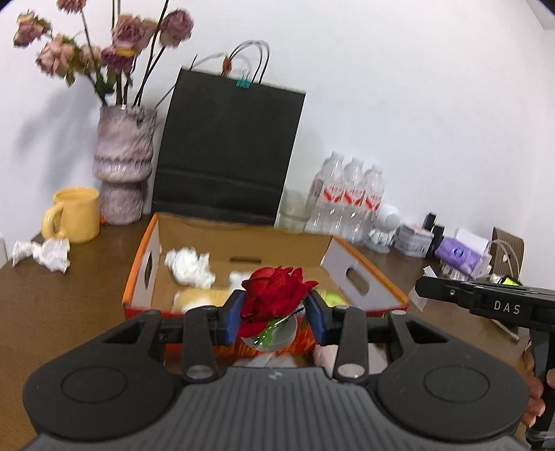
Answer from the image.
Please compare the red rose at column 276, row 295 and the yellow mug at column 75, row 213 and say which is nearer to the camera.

the red rose

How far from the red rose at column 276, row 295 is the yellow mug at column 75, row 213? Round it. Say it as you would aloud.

forty centimetres

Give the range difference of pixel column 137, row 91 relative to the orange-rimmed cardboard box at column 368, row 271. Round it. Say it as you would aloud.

eight centimetres

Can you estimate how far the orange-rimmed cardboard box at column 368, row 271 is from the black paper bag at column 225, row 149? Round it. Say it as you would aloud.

thirty-three centimetres

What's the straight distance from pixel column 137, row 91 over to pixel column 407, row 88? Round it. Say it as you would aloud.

seventy-one centimetres

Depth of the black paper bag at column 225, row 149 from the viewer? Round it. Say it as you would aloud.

forty-seven centimetres

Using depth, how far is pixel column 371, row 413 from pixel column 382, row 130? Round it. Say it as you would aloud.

seventy-two centimetres

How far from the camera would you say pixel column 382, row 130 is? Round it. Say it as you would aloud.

sixty-three centimetres

